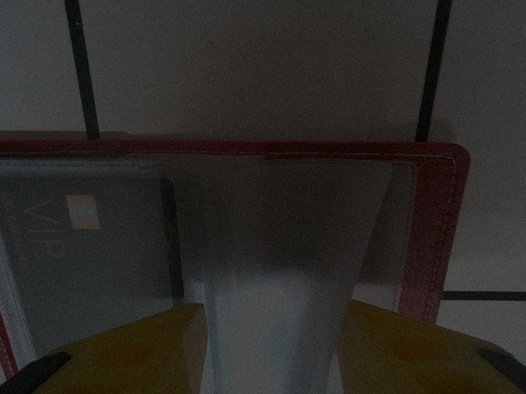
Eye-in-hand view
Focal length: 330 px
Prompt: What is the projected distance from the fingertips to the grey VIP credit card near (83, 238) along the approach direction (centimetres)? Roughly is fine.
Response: about 2 centimetres

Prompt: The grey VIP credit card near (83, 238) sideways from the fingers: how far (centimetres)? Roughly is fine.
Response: left by 6 centimetres

